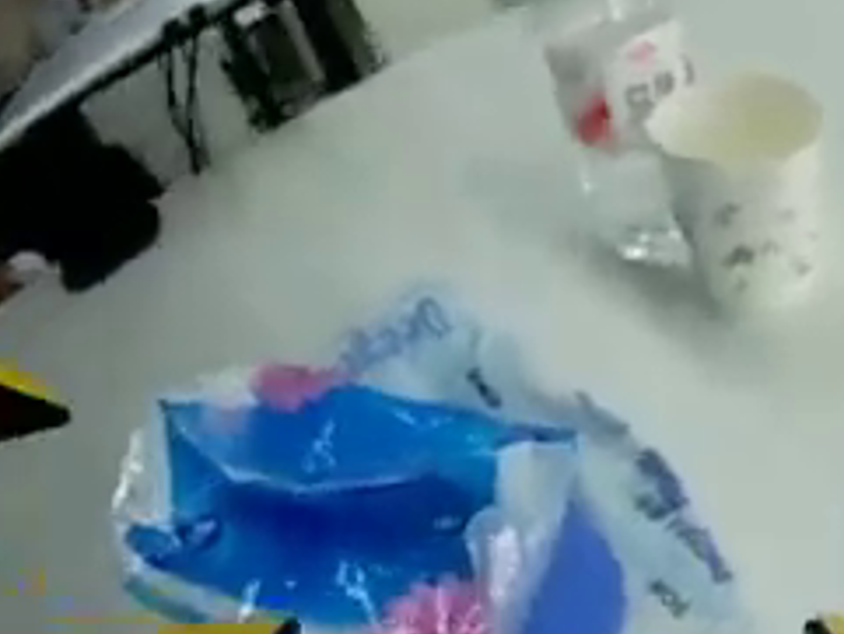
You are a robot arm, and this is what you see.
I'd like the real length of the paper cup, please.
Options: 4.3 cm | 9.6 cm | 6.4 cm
9.6 cm
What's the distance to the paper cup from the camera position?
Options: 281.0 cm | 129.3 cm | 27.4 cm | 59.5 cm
27.4 cm
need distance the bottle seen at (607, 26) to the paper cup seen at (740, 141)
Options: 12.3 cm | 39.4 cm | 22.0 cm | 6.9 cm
6.9 cm
